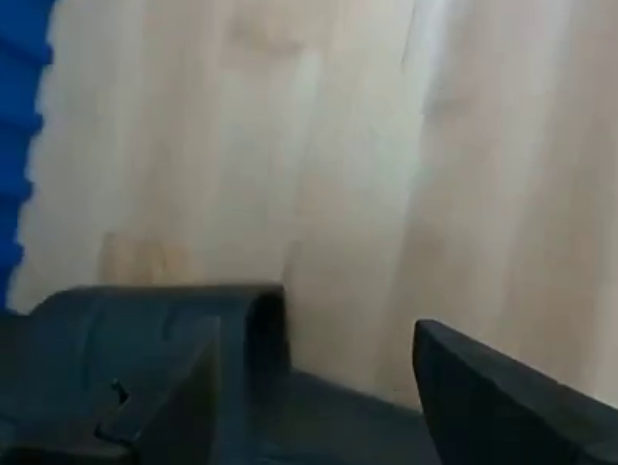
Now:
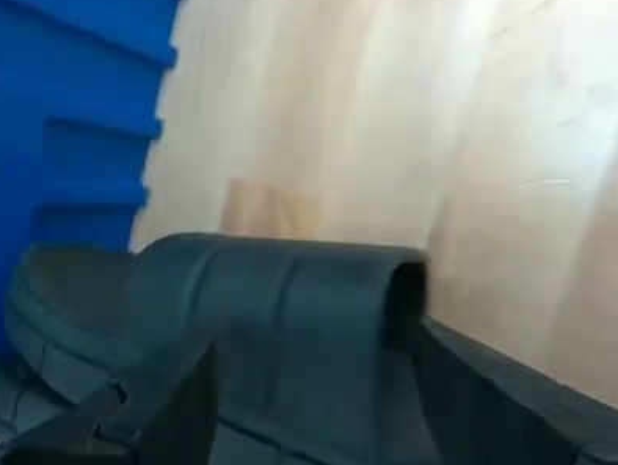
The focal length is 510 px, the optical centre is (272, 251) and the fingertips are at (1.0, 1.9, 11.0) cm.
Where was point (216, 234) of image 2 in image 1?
[98, 286]
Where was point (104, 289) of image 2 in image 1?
out of view
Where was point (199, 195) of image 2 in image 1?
[75, 250]
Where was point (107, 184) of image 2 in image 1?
out of view
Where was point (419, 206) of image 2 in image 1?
[271, 245]
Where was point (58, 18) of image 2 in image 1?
out of view
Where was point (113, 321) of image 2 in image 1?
[12, 377]
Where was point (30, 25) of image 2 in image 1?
out of view
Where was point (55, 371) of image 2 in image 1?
out of view
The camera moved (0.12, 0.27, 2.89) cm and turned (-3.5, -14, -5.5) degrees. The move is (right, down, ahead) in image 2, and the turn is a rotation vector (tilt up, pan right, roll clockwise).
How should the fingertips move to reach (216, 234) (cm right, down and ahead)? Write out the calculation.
Same point in image 1: (98, 286)
Lens distortion: small
With the camera's turn undone = (98, 286) rotated by (3.5, 14, 5.5) degrees = (228, 244)
Parallax in x = 228 - 216 = 12 px
Pixels from centre = 228 - 272 = -44 px
Depth = (focal length × move right - pixels from centre × move ahead) / parallax = (510 × 0.12 - (-44) × 2.89) / 12 = (61.2 - (-127.16)) / 12 = 188.36 / 12 = 15.7 cm
Right of the camera = (x - centre x) × depth / focal length = (216 - 272) × 15.7 / 510 = -1.7 cm
Down from the camera = (y - centre y) × depth / focal length = (234 - 251) × 15.7 / 510 = -0.5 cm
From the fingertips = (right, down, depth) - fingertips = (-1.7, -0.5, 15.7) - (1.0, 1.9, 11.0) = (-2.7, -2.4, 4.7) cm
Between the fingers? no
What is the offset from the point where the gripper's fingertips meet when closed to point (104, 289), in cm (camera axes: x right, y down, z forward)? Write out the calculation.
Same point in image 1: out of view, so can't triangulate
Depth ≈ 15.2 cm
Right of the camera = (x - centre x) × depth / focal length = (104 - 272) × 15.2 / 510 = -5.0 cm
Down from the camera = (y - centre y) × depth / focal length = (289 - 251) × 15.2 / 510 = 1.1 cm
From the fingertips = (right, down, depth) - fingertips = (-5.0, 1.1, 15.2) - (1.0, 1.9, 11.0) = (-6.0, -0.8, 4.2) cm
Between the fingers? no
